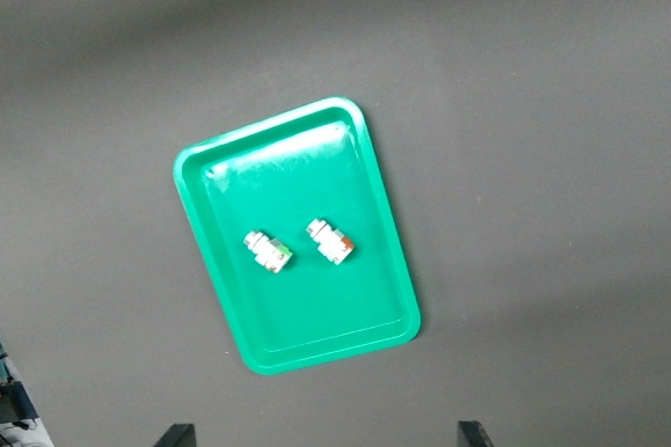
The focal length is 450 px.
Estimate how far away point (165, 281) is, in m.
0.664
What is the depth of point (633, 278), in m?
0.579
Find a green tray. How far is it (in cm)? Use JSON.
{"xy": [298, 167], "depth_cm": 59.6}
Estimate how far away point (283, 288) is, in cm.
64.2
